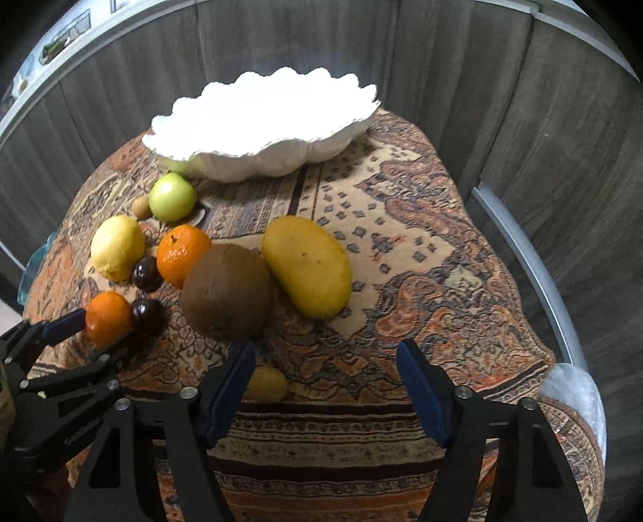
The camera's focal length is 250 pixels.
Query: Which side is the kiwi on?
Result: Left.
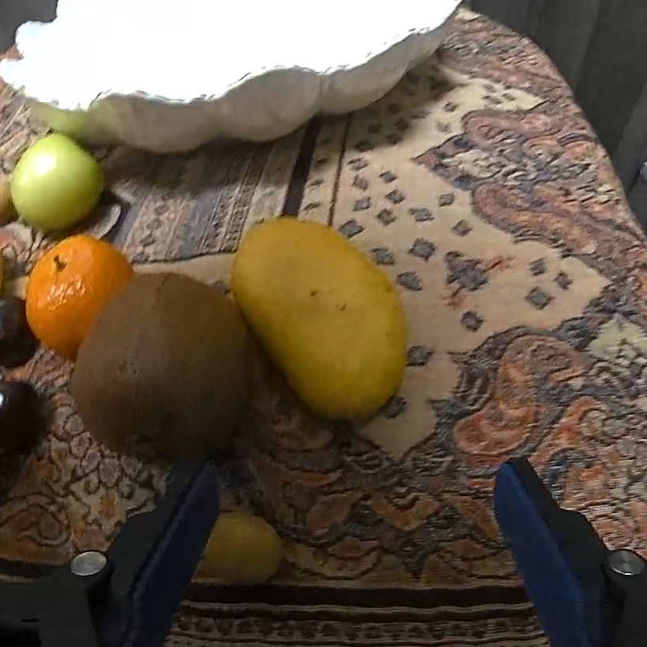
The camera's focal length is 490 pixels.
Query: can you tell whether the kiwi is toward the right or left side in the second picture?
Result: Left.
